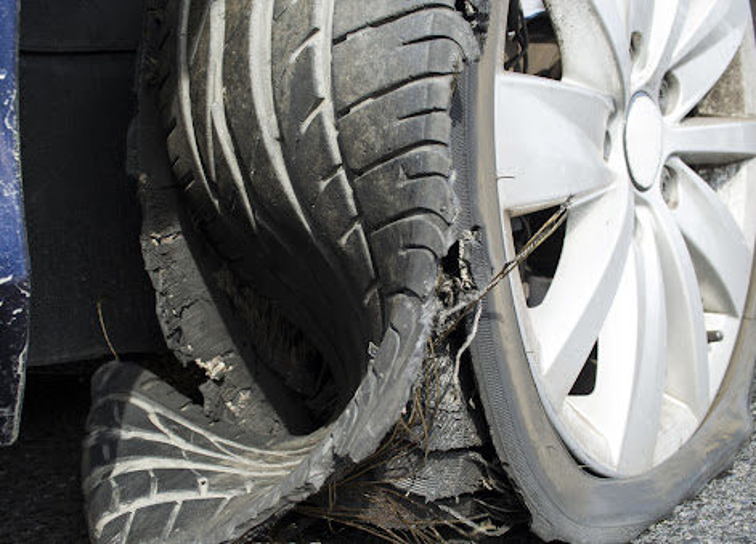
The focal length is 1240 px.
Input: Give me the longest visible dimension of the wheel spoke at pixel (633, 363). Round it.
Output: Approx. 16 cm
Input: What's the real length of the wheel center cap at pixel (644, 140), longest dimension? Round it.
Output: Approx. 6 cm
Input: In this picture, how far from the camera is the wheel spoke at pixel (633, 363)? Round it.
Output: Approx. 81 cm
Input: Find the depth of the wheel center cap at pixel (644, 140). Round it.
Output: Approx. 84 cm
